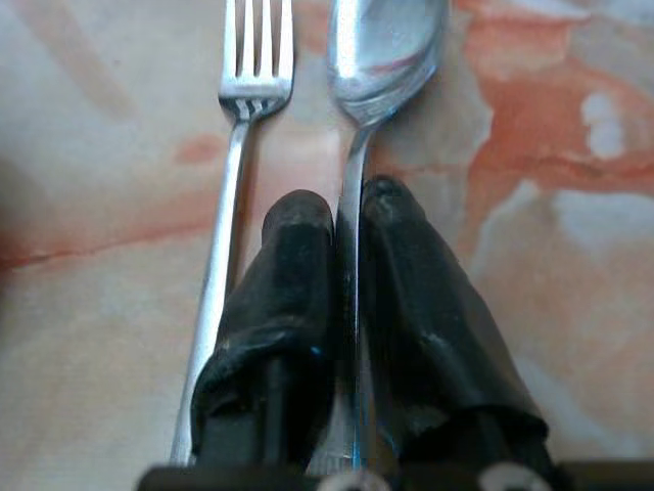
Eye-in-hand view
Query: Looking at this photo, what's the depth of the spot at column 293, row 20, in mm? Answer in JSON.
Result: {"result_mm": 146}
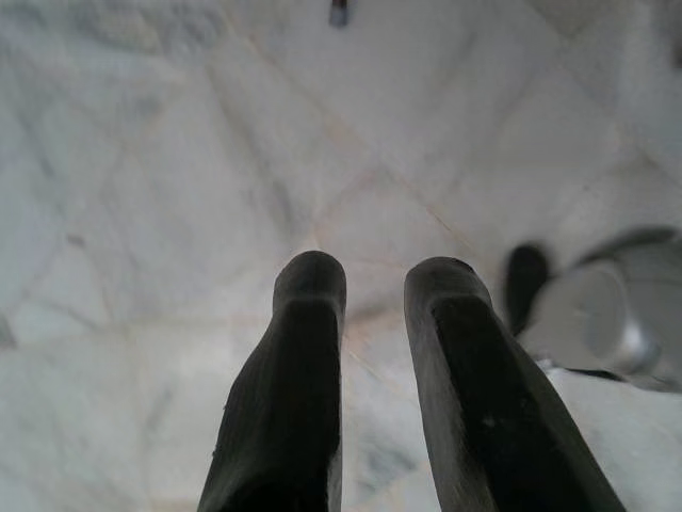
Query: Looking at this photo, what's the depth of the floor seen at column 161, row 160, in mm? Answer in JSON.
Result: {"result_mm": 671}
